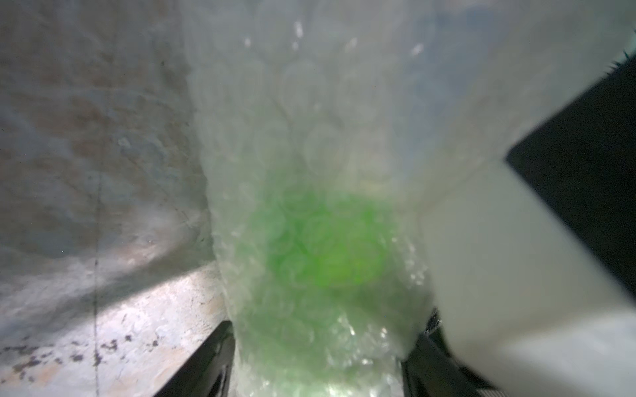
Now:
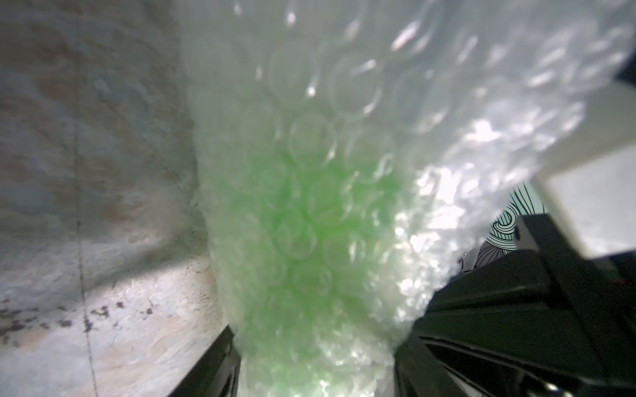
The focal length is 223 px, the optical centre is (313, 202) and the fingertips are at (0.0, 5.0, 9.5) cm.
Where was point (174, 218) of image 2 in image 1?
[181, 254]
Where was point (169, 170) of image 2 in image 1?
[179, 210]
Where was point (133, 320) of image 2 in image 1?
[140, 352]
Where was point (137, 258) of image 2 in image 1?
[146, 292]
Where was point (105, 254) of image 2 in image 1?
[117, 290]
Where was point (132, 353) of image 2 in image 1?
[137, 386]
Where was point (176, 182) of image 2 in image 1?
[185, 220]
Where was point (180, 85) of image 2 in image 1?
[191, 136]
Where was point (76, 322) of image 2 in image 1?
[87, 356]
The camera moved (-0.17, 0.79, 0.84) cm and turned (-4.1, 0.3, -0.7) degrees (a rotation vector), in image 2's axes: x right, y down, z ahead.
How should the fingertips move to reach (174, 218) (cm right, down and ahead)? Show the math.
In image 1: (181, 254)
Lens distortion: small, but non-square pixels can throw off triangulation
Depth: about 9.7 cm
Right of the camera = (x - centre x) * depth / focal length = (174 - 313) * 9.7 / 223 = -6.0 cm
Down from the camera = (y - centre y) * depth / focal length = (218 - 202) * 9.7 / 223 = 0.7 cm
From the fingertips = (right, down, depth) - fingertips = (-6.0, 0.7, 9.7) - (0.0, 5.0, 9.5) = (-6.0, -4.3, 0.2) cm
If I closed now, would that point be between the fingertips? no
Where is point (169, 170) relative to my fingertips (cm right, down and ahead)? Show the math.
In image 1: (179, 210)
Lens distortion: small
Corrected for the turn = (179, 210) rotated by (4.1, -0.3, 0.7) degrees = (177, 192)
Disparity in y = 192 - 170 = 22 px
Pixels from centre = 192 - 202 = -10 px
Depth = (focal length * move down - pixels from centre * move ahead) / disparity = (223 * 0.79 - (-10) * 0.84) / 22 = (176.17 - (-8.4)) / 22 = 184.57 / 22 = 8.4 cm
Right of the camera = (x - centre x) * depth / focal length = (169 - 313) * 8.4 / 223 = -5.4 cm
Down from the camera = (y - centre y) * depth / focal length = (170 - 202) * 8.4 / 223 = -1.2 cm
From the fingertips = (right, down, depth) - fingertips = (-5.4, -1.2, 8.4) - (0.0, 5.0, 9.5) = (-5.4, -6.2, -1.1) cm
If I closed now, would that point be between the fingertips? no
